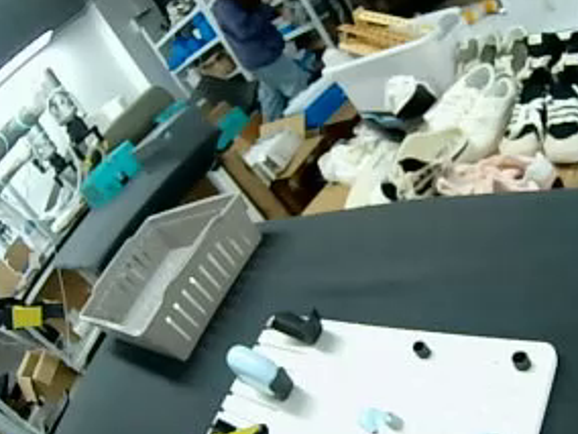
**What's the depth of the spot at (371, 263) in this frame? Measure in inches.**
From where the picture was taken, the spot at (371, 263) is about 17.1in away.

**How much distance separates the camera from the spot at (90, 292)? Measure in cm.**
The spot at (90, 292) lies at roughly 308.9cm from the camera.

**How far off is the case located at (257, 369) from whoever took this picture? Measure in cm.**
The z-distance from the camera to the case located at (257, 369) is 34.1cm.

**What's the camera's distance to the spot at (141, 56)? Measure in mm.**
Relative to the camera, the spot at (141, 56) sits at a depth of 4803mm.

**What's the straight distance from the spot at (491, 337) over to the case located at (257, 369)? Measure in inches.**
The spot at (491, 337) and the case located at (257, 369) are 7.5in apart.

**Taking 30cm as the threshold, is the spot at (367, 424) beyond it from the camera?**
no

